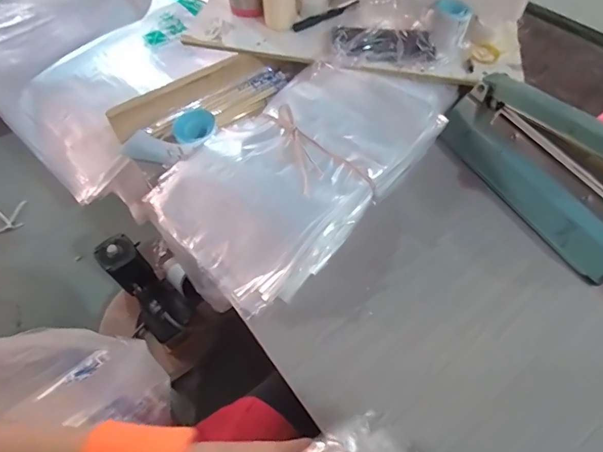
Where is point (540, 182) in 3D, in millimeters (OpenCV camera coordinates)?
(317, -58, 496)

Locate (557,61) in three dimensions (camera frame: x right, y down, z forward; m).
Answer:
(0.894, -0.574, 1.303)

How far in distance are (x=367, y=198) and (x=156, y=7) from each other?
0.824 metres

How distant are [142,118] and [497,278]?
1.820ft

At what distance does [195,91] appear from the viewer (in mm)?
620

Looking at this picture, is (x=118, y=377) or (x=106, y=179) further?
(x=106, y=179)

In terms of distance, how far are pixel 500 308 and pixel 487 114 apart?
0.886 feet

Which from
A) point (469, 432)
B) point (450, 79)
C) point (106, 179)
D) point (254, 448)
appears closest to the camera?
point (254, 448)

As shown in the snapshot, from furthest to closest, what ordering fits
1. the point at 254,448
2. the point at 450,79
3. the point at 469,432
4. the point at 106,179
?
the point at 106,179
the point at 450,79
the point at 469,432
the point at 254,448

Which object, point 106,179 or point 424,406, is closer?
point 424,406

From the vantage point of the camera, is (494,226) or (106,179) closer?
(494,226)

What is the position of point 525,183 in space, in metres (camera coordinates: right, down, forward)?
(0.305, -0.057, 0.511)

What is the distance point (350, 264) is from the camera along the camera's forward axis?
19.83 inches

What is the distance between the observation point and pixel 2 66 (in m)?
0.868

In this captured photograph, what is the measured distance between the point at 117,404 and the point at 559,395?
48.5 cm

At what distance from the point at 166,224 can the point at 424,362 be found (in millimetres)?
375

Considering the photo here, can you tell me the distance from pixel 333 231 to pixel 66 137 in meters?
0.669

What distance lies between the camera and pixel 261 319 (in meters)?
0.470

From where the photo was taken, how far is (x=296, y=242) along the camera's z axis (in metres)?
0.468

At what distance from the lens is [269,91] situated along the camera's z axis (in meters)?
0.658

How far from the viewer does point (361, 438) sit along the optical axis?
31.6cm

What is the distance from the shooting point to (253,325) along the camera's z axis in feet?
1.542

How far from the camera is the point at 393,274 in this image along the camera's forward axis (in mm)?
500
